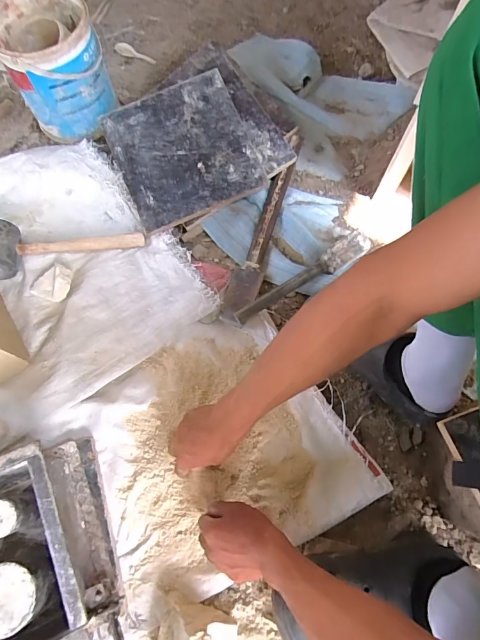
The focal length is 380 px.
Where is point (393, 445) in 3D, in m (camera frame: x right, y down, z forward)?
(0.242, 0.199, 0.594)

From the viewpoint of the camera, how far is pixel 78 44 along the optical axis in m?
0.627

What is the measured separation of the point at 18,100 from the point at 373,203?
0.759 meters

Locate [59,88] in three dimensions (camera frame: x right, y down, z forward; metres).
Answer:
(-0.311, -0.399, 0.660)

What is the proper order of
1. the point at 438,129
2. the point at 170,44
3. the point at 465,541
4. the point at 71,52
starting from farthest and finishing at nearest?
the point at 170,44 > the point at 71,52 > the point at 465,541 > the point at 438,129

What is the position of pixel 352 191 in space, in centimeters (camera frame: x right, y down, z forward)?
(21.7, -24.6, 73.8)

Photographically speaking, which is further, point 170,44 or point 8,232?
point 170,44

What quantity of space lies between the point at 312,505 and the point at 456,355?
0.293 meters

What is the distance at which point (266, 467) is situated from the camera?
57.7 centimetres

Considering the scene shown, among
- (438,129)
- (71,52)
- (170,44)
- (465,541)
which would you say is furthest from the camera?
(170,44)

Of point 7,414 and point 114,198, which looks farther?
point 114,198

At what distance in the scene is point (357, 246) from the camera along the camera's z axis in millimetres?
646

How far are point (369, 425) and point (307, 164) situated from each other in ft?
1.669

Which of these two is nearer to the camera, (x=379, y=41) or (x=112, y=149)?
(x=112, y=149)

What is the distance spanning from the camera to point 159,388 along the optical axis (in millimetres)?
621

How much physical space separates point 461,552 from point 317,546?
0.676ft

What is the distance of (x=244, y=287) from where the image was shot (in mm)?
670

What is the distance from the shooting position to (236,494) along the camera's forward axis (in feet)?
1.817

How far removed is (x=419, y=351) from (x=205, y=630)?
0.436 m

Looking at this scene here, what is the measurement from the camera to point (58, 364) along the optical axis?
60.7cm

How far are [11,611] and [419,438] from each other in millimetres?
591

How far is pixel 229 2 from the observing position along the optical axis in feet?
2.986

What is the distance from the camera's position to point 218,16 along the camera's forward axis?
89.4cm
